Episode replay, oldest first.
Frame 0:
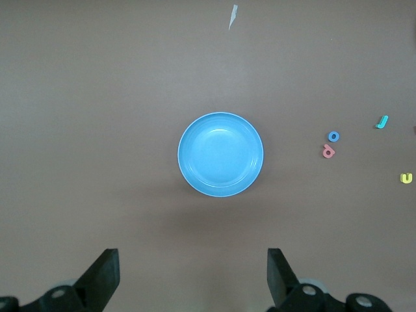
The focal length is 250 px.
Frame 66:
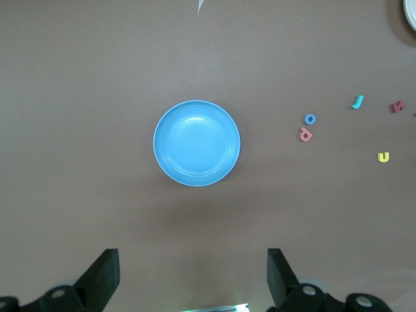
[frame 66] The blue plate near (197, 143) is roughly 20 cm across.
